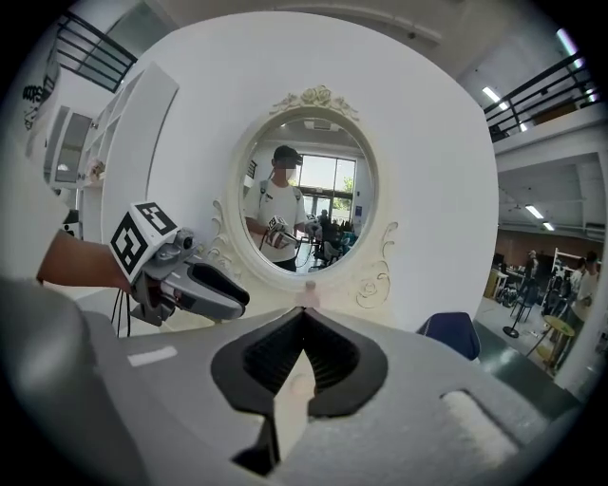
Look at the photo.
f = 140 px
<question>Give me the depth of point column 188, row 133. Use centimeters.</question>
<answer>~43.2 centimeters.</answer>
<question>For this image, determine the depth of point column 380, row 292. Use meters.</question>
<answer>~0.427 meters.</answer>
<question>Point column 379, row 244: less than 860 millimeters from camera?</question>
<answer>Yes.</answer>
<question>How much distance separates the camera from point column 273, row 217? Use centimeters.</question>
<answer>~46.2 centimeters.</answer>
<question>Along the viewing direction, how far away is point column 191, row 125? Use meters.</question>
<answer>~0.426 meters.</answer>
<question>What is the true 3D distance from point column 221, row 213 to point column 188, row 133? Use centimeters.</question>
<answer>~43.4 centimeters.</answer>
